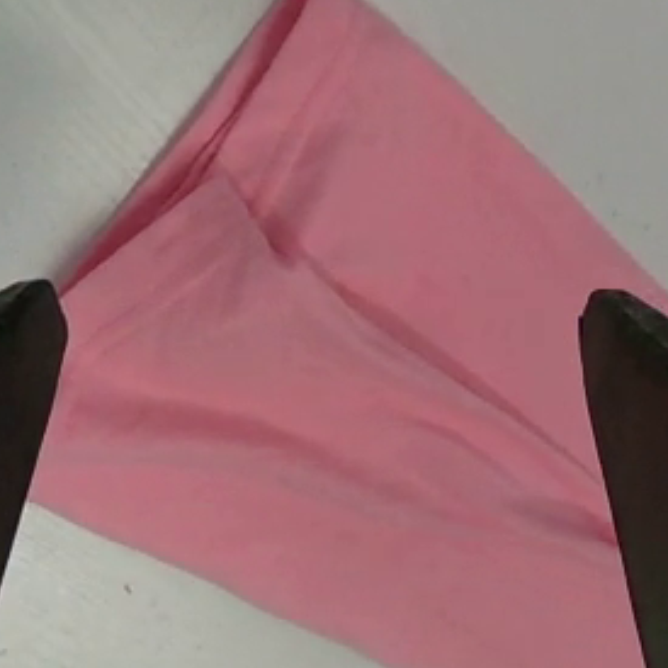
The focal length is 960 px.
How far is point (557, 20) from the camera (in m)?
0.360
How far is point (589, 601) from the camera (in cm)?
43.8
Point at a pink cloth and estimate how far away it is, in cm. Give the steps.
Location: (324, 404)
Edges: (321, 629), (536, 162)
Apparent size = √((536 − 321)² + (629 − 162)²) = 514 px
Physical size ≈ 19.8 cm
Distance = focal length × physical size ÷ apparent size = 960 × 19.8 ÷ 514 = 37.0 cm
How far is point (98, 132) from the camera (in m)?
0.286
